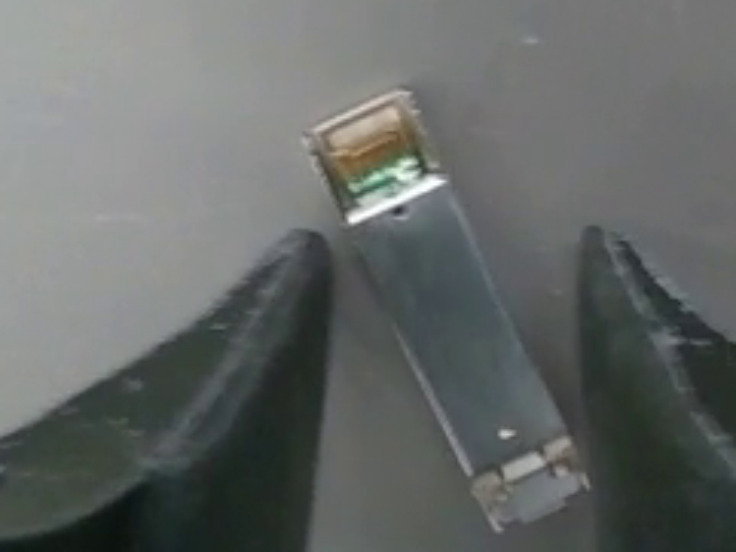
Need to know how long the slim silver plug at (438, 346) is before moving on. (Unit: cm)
6.1 cm
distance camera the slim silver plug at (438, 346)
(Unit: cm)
15.4 cm
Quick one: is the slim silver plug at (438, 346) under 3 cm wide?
yes
